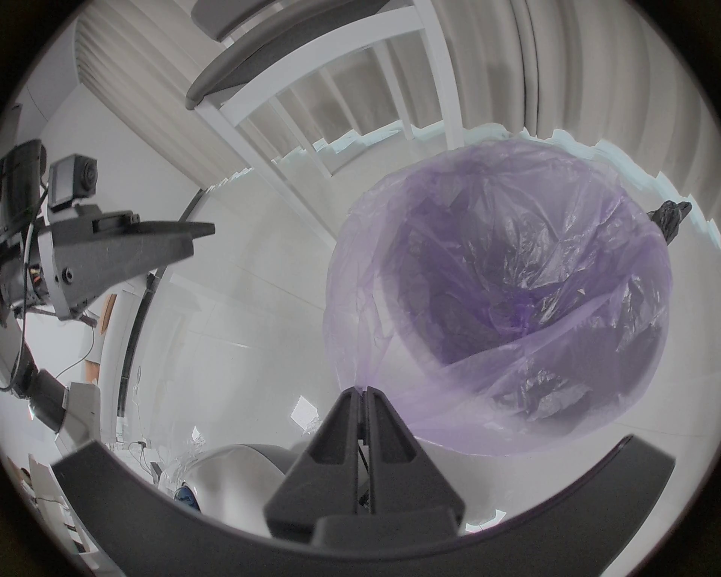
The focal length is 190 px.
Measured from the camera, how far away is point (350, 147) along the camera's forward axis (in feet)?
2.42

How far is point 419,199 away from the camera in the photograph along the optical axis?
14.3 cm

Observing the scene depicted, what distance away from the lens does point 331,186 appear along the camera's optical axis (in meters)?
0.65

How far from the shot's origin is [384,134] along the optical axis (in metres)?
0.68

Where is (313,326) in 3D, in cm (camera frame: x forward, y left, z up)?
(44.2, 10.9, -8.8)

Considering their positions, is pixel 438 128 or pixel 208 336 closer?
pixel 438 128

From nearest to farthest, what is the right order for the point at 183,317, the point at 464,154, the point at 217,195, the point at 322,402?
the point at 464,154
the point at 322,402
the point at 183,317
the point at 217,195

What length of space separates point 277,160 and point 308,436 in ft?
4.66

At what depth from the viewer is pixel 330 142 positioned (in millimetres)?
776

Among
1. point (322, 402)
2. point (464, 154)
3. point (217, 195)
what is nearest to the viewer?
point (464, 154)

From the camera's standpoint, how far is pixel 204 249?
3.404 ft

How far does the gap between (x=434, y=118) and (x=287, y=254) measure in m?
0.70

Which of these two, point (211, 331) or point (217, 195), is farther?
point (217, 195)

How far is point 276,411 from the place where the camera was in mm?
393

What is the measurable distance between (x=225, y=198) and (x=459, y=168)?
70.33 inches

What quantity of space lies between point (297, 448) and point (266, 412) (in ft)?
0.41

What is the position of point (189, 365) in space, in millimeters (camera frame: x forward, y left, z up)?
(643, 744, -333)

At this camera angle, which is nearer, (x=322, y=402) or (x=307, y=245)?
(x=322, y=402)

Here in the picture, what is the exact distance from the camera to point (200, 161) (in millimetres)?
1424

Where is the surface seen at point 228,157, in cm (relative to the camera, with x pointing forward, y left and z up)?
(122.5, 108.5, 108.8)

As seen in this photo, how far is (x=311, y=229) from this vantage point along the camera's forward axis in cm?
59.0

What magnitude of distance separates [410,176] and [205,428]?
0.88 m

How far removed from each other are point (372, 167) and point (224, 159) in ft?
5.09
